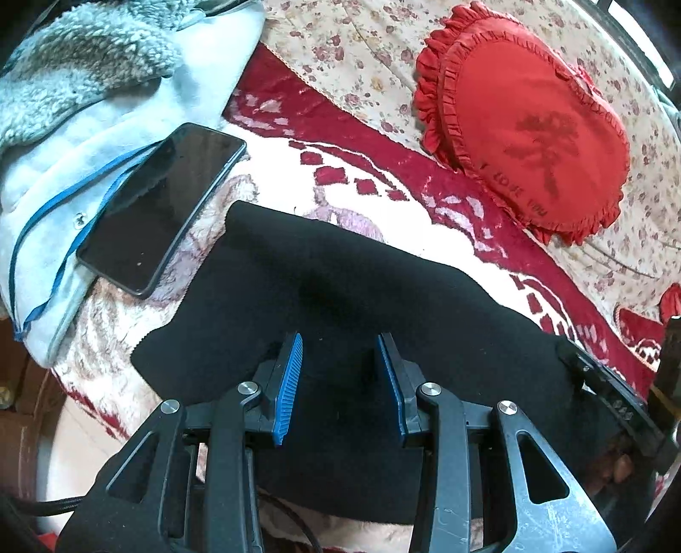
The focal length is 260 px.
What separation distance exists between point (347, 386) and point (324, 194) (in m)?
0.14

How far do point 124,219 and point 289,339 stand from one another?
15.1 cm

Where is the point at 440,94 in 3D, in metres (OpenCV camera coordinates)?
(0.146, -0.261, 0.282)

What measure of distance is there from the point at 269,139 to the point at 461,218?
0.20 metres

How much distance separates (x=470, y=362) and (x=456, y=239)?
0.10 m

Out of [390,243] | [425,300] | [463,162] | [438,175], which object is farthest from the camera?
[463,162]

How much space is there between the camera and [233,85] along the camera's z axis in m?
0.21

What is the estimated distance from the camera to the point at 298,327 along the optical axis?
12.4cm

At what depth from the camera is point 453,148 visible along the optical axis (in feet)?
1.06

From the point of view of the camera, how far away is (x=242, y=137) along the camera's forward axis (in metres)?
0.22

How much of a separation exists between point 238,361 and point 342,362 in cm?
5.0

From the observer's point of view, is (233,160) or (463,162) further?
(463,162)

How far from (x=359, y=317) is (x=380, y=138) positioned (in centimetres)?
24.5

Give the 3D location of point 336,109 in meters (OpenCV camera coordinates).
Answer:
(-0.001, -0.218, 0.287)

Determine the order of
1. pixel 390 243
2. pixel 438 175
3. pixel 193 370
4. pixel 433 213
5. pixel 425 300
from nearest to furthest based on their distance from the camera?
pixel 193 370 < pixel 425 300 < pixel 390 243 < pixel 433 213 < pixel 438 175

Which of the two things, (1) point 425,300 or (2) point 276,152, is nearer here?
(1) point 425,300

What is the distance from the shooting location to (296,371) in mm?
102

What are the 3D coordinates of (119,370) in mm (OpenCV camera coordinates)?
(-136, 57, 114)

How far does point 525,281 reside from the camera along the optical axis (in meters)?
0.21

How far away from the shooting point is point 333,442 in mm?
102

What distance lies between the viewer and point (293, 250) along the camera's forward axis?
0.426 feet

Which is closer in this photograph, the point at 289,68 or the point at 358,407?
the point at 358,407

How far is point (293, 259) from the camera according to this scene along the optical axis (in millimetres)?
129
